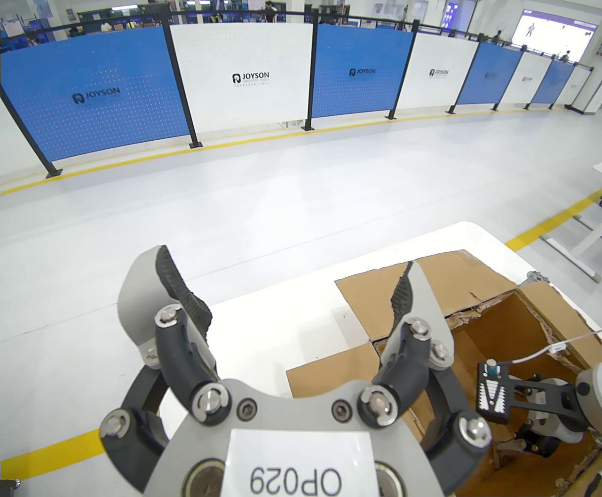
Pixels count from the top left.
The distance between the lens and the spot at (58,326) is 1.09m.
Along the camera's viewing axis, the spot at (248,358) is 0.44m out.
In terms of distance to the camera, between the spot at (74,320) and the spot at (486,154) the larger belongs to the spot at (486,154).
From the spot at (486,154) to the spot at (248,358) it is 3.67m.
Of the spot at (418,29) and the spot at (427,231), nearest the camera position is the spot at (427,231).
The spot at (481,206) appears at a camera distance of 1.92m.
